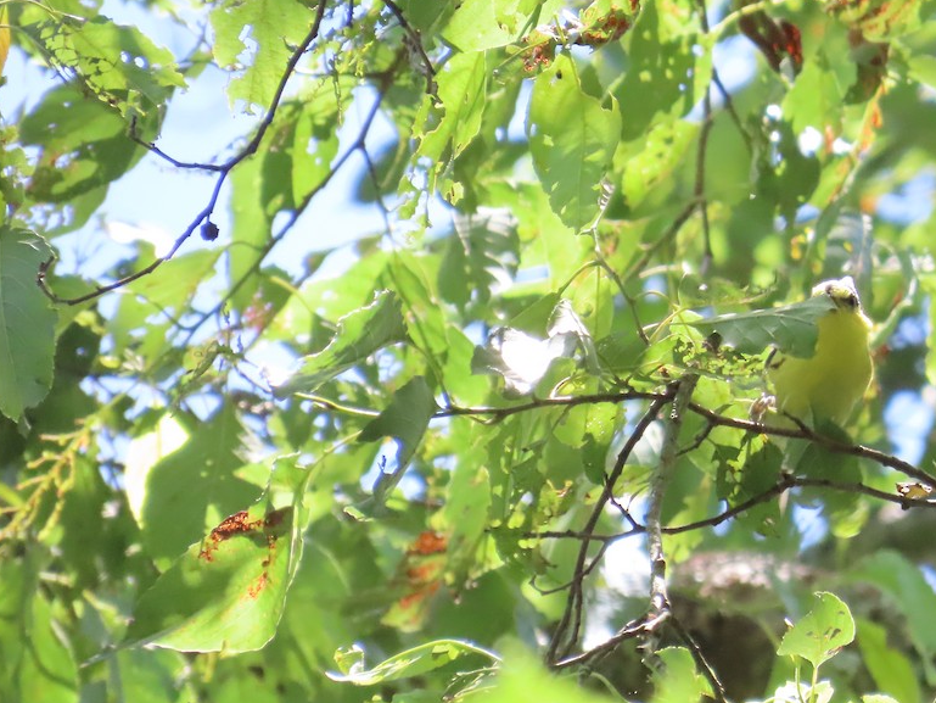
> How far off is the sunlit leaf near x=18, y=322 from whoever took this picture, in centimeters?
81.9 centimeters.
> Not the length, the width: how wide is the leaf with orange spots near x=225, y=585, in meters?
0.050 meters.
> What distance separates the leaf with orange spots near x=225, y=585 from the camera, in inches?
32.5 inches.
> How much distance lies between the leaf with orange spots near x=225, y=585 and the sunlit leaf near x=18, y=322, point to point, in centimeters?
13.9 centimeters.
